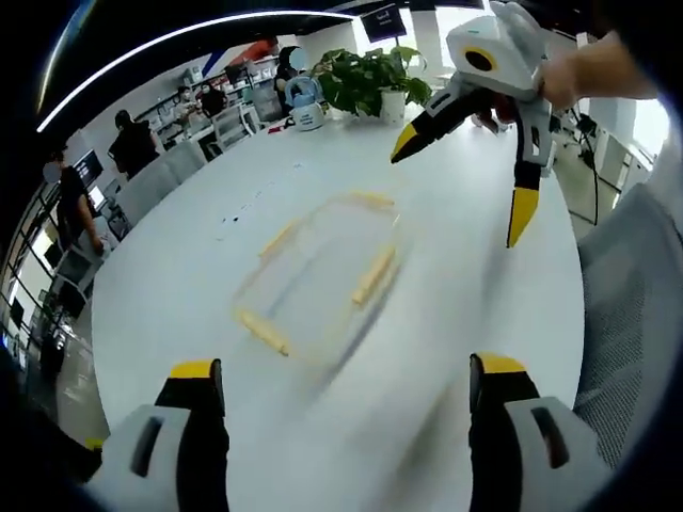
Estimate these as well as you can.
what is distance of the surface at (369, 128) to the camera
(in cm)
Approximately 62.8 cm
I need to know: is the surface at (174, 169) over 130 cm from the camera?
No
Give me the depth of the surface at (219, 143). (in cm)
Approximately 225.6 cm
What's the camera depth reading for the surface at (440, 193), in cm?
Approximately 34.4 cm
